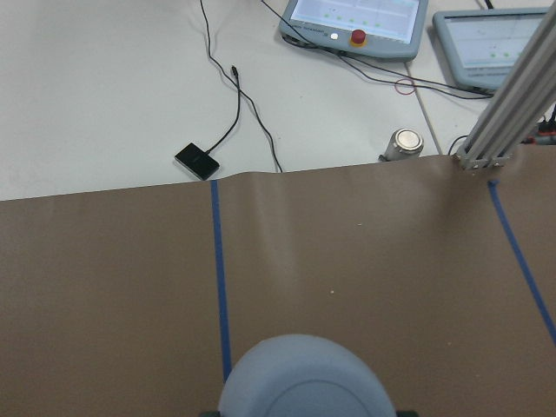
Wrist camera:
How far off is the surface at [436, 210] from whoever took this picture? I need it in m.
0.508 meters
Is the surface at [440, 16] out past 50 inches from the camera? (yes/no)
no
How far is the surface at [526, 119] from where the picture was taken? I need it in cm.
47.2 centimeters
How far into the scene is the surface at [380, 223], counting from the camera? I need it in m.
0.501 meters
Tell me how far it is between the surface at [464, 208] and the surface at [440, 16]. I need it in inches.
20.8 inches
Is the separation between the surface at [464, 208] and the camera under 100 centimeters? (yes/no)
yes
